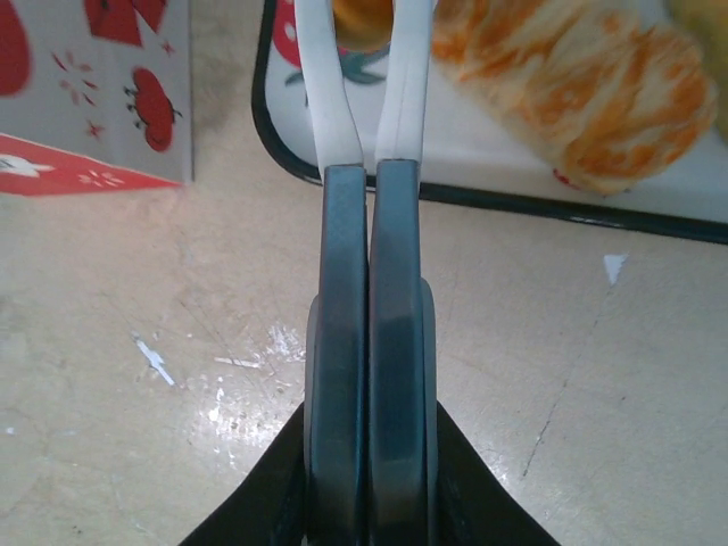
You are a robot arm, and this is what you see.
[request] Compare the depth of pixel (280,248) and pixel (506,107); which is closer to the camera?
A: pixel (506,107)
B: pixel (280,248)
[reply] A
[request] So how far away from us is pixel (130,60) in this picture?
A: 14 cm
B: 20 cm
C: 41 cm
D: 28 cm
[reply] B
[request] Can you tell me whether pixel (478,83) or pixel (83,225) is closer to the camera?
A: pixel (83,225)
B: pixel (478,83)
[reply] B
